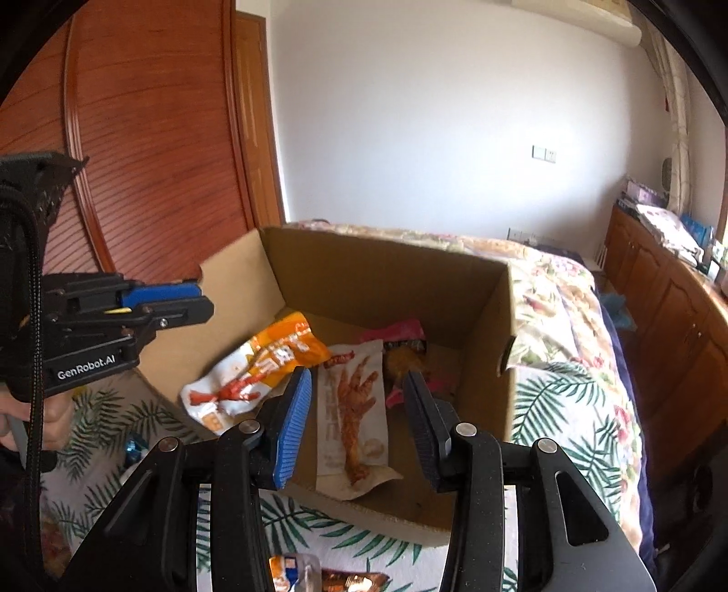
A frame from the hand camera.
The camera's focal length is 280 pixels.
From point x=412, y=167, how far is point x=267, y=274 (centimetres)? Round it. About 166 centimetres.
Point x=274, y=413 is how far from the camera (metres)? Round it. About 0.09 metres.
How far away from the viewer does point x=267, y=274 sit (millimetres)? About 363 millimetres.
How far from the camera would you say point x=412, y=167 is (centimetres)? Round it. About 170 centimetres.
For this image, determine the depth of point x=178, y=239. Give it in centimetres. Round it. About 84 centimetres.
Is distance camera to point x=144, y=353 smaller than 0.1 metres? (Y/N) N.
